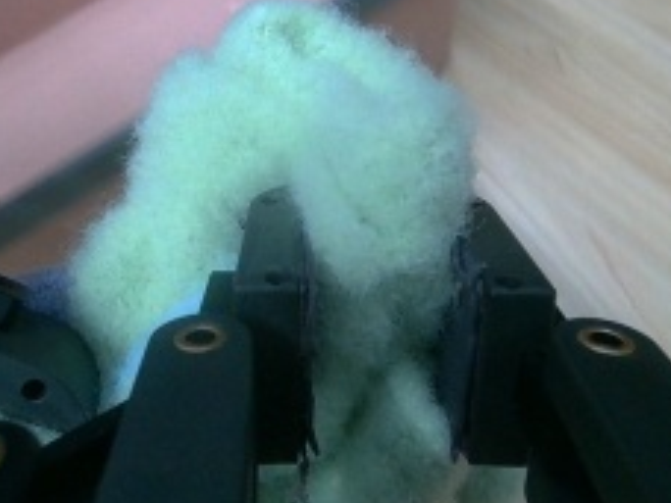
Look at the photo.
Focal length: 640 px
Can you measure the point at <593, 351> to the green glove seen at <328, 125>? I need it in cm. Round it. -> ~4cm
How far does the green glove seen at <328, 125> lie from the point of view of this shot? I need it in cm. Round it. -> Close to 9cm.
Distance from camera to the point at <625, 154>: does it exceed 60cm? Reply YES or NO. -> NO
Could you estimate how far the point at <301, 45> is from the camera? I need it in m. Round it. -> Roughly 0.09m from the viewpoint.
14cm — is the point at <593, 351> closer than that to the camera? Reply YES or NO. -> YES
